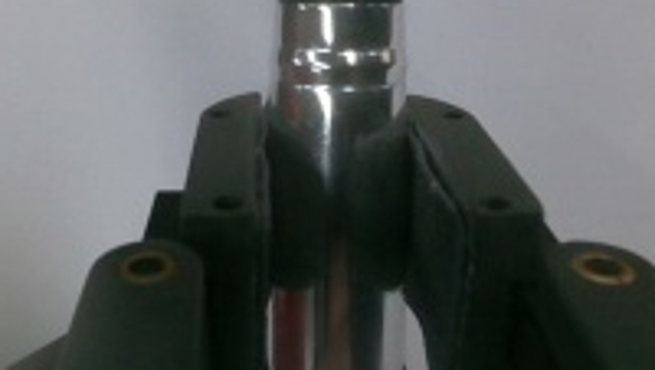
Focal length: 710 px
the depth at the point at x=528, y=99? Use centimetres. ~19.7 centimetres
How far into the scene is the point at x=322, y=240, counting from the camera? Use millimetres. ~83 millimetres
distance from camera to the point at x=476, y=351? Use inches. ~3.0 inches
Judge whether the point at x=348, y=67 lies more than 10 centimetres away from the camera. No
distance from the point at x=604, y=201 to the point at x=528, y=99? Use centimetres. ~3.3 centimetres
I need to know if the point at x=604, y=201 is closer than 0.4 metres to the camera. Yes
